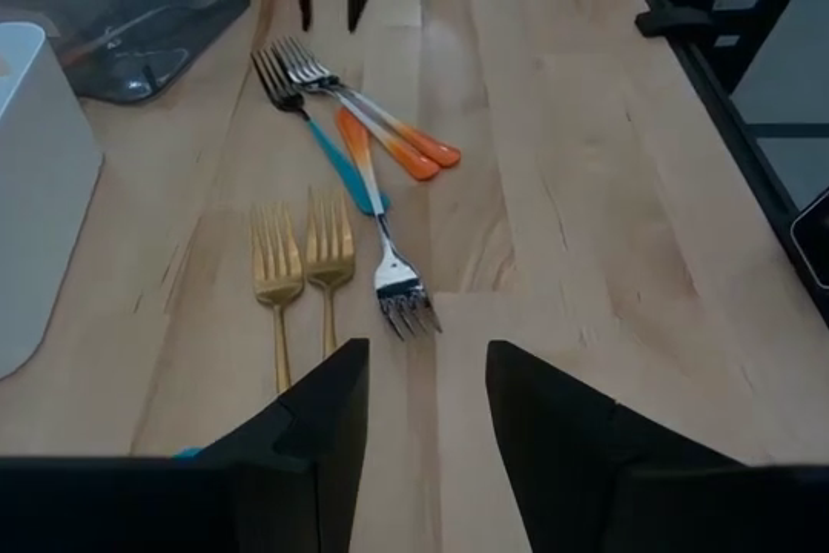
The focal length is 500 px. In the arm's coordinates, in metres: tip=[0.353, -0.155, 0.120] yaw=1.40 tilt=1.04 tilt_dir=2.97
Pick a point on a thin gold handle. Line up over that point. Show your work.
Thin gold handle: at (283, 367)
Where the gripper would land: (416, 515)
Gap right in the picture ~ -0.063 m
Gap up in the picture ~ 0.066 m
Picture right, in the arm's axes = (cos(yaw), sin(yaw)) = (cos(1.40), sin(1.40)) = (0.170, 0.985)
Picture up, in the arm's axes = (-sin(yaw), cos(yaw)) = (-0.985, 0.170)
Move = gap right * picture right + gap up * picture up = -0.063 * (0.170, 0.985) + 0.066 * (-0.985, 0.170) = (-0.076, -0.051) m
New position = tip + move = (0.353, -0.155) + (-0.076, -0.051) = (0.277, -0.206) m
Length of the move = sqrt((-0.076)**2 + (-0.051)**2) = 0.092 m
Lined up already (within 0.02 m)? 0.092 >= 0.02, so no
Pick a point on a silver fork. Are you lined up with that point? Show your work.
Silver fork: at (406, 307)
Where the gripper would land: (416, 515)
Gap right in the picture ~ -0.003 m
Gap up in the picture ~ 0.099 m
Picture right, in the arm's axes = (cos(yaw), sin(yaw)) = (cos(1.40), sin(1.40)) = (0.170, 0.985)
Picture up, in the arm's axes = (-sin(yaw), cos(yaw)) = (-0.985, 0.170)
Move = gap right * picture right + gap up * picture up = -0.003 * (0.170, 0.985) + 0.099 * (-0.985, 0.170) = (-0.098, 0.014) m
New position = tip + move = (0.353, -0.155) + (-0.098, 0.014) = (0.255, -0.141) m
Length of the move = sqrt((-0.098)**2 + 0.014**2) = 0.099 m
Lined up (within 0.02 m)? 0.099 >= 0.02, so no
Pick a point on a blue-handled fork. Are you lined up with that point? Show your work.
Blue-handled fork: at (283, 92)
Where the gripper would land: (416, 515)
Gap right in the picture ~ -0.090 m
Gap up in the picture ~ 0.283 m
Picture right, in the arm's axes = (cos(yaw), sin(yaw)) = (cos(1.40), sin(1.40)) = (0.170, 0.985)
Picture up, in the arm's axes = (-sin(yaw), cos(yaw)) = (-0.985, 0.170)
Move = gap right * picture right + gap up * picture up = -0.090 * (0.170, 0.985) + 0.283 * (-0.985, 0.170) = (-0.294, -0.041) m
New position = tip + move = (0.353, -0.155) + (-0.294, -0.041) = (0.059, -0.196) m
Length of the move = sqrt((-0.294)**2 + (-0.041)**2) = 0.297 m
Lined up (within 0.02 m)? 0.297 >= 0.02, so no
